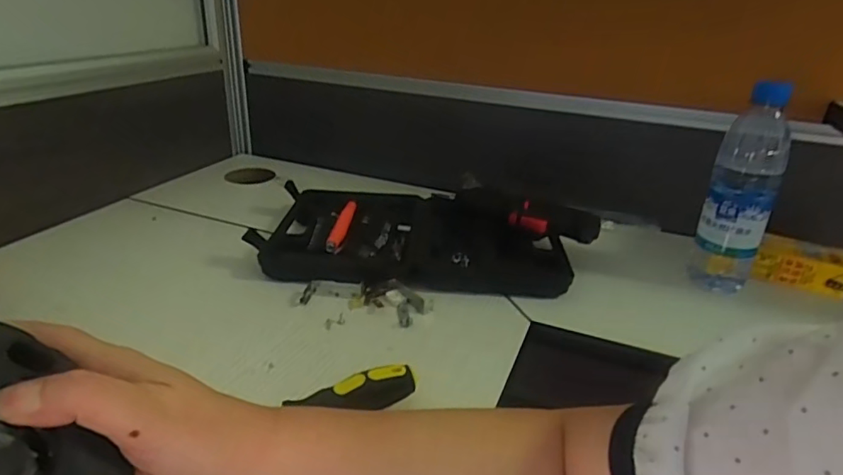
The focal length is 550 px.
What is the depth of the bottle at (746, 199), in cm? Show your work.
Endpoints: (778, 81), (709, 289)
Real span ~ 23.1 cm
Apparent span = sqrt((778 - 709)**2 + (289 - 81)**2) = 219 px
Distance = focal length * real span / apparent span = 550 * 23.1 / 219 = 58.0 cm
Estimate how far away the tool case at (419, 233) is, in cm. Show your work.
Endpoints: (242, 235), (568, 258)
Real span ~ 39.2 cm
Apparent span = sqrt((568 - 242)**2 + (258 - 235)**2) = 327 px
Distance = focal length * real span / apparent span = 550 * 39.2 / 327 = 65.9 cm
